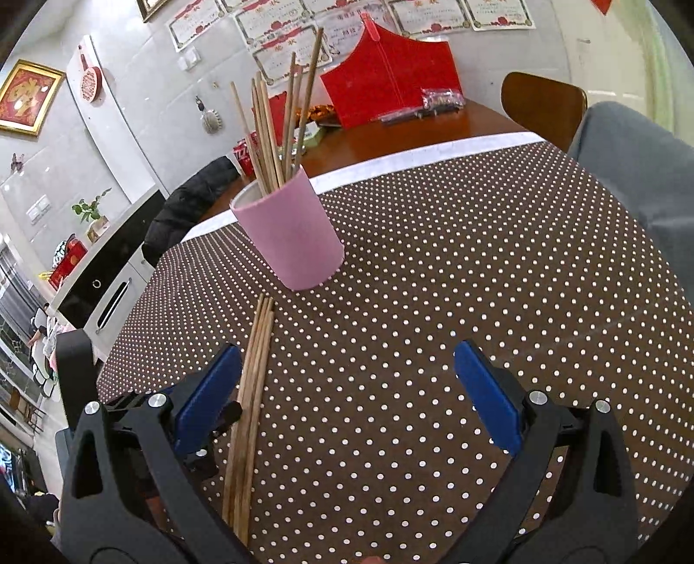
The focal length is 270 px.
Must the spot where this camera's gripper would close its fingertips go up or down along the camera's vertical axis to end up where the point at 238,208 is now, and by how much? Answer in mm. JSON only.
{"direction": "up", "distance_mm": 88}

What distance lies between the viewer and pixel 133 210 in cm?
99.1

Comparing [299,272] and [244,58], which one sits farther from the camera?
[244,58]

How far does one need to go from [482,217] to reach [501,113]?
2.950 feet

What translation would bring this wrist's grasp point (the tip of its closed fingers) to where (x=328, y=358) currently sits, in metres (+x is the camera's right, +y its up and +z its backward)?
(-0.018, -0.036, -0.075)

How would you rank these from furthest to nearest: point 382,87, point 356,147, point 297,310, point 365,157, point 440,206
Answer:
point 382,87 → point 356,147 → point 365,157 → point 440,206 → point 297,310

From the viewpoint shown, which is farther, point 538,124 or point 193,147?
point 193,147

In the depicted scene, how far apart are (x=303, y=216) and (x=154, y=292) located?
0.418 m

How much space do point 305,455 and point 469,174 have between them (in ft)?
1.195

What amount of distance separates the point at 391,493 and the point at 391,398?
6.7 centimetres

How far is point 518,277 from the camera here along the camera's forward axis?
187 mm

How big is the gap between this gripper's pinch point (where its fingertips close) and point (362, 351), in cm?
7.5

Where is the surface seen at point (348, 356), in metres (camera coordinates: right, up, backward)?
(-0.001, -0.069, -0.199)

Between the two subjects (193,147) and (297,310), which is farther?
(193,147)

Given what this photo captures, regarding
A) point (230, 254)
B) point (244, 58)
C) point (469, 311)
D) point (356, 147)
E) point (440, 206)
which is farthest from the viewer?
point (244, 58)

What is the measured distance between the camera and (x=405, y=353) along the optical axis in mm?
184

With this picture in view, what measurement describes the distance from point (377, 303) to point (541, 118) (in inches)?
28.88

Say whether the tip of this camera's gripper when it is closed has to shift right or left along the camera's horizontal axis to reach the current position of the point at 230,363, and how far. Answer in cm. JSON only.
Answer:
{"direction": "left", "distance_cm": 4.7}

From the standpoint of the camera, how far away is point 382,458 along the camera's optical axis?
5.26 inches

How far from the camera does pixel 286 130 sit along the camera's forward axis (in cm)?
24.1

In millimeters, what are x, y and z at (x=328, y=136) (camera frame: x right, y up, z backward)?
(-64, 417, -775)

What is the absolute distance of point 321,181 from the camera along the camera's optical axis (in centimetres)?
47.3

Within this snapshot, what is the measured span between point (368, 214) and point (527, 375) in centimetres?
26.0

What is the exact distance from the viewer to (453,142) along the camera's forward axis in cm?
40.5

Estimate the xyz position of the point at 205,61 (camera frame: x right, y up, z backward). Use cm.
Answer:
(-59.7, 85.4, -73.5)

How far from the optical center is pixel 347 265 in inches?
10.94

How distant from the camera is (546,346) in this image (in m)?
0.140
